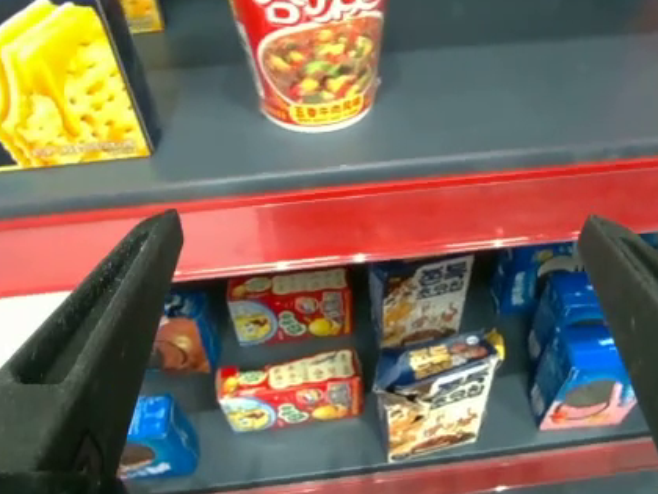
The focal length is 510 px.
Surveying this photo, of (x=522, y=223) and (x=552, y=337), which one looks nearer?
(x=522, y=223)

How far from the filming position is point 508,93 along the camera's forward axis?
0.996 feet

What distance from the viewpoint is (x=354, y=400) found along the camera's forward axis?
1.848 feet

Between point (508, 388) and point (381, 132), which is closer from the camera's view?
point (381, 132)

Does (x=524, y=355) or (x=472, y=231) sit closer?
(x=472, y=231)

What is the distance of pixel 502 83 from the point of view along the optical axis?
0.311 m

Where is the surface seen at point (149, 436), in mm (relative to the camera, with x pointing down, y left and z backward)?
(185, 174, -496)

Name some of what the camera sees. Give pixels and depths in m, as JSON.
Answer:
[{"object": "noodle cup", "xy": [307, 41], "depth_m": 0.248}]

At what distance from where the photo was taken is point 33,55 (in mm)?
233

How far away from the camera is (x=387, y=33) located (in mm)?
368

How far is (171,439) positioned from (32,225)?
324 millimetres

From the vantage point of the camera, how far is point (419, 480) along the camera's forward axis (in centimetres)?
54.5

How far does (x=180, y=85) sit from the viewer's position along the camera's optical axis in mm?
328

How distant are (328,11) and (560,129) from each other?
0.138 metres

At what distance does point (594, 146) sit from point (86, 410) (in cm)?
26.7

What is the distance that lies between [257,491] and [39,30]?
47.7 centimetres

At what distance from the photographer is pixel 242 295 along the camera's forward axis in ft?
1.981

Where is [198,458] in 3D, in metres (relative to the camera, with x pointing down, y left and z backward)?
(0.233, 0.143, -0.560)
